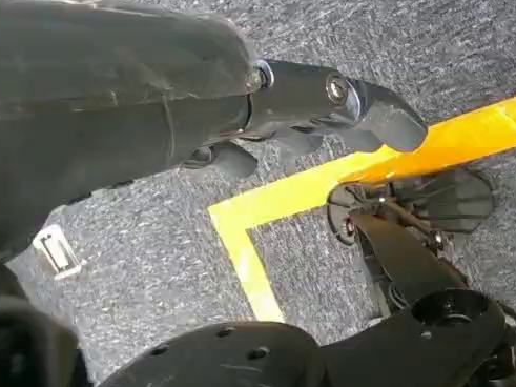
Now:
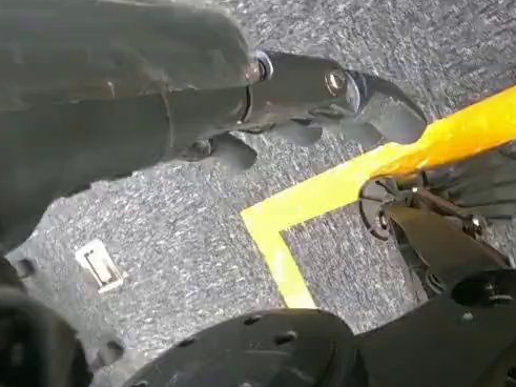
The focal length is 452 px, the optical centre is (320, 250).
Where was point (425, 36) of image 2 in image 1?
[401, 51]
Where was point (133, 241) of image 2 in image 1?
[95, 229]
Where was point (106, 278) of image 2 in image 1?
[63, 264]
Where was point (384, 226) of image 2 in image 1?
[349, 233]
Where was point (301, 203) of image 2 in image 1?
[269, 203]
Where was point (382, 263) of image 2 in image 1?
[345, 267]
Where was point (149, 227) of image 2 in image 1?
[112, 216]
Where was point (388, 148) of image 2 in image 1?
[358, 156]
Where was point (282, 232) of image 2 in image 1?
[248, 230]
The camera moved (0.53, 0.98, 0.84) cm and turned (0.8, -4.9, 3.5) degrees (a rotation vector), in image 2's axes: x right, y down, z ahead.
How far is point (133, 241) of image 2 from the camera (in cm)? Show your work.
Same point in image 1: (95, 229)
Lens distortion: small
Corrected for the turn = (95, 229) rotated by (-0.8, 4.9, -3.5) degrees = (141, 248)
Shift in x = 141 - 133 = 8 px, too small to triangulate
Estimated depth ≈ 62.3 cm
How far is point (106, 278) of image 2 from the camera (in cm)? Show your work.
Same point in image 1: (63, 264)
Lens distortion: small
Corrected for the turn = (63, 264) rotated by (-0.8, 4.9, -3.5) degrees = (113, 283)
Shift in x = 113 - 106 = 7 px, too small to triangulate
Estimated depth ≈ 65.3 cm
